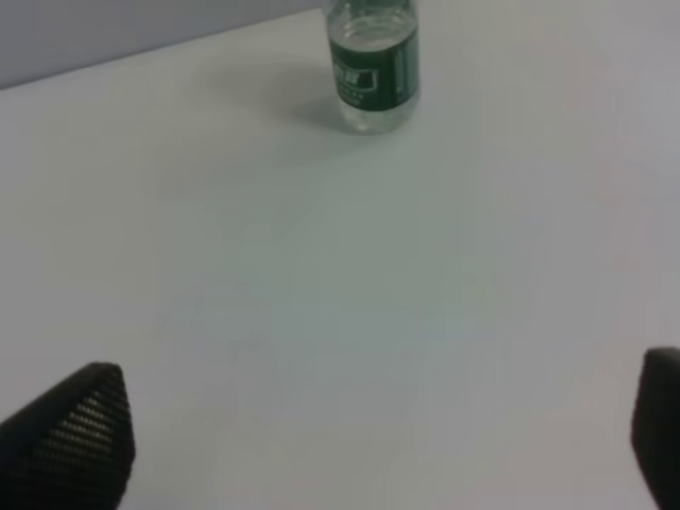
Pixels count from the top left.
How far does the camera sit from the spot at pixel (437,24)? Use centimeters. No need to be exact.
~50 centimeters
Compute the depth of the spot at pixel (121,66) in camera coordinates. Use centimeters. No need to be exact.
~52 centimeters
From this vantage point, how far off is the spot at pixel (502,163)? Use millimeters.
~398 millimeters
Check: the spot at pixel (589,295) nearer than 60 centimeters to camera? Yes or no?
yes
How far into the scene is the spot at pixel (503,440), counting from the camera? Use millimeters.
~299 millimeters
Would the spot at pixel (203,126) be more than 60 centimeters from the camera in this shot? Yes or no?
no
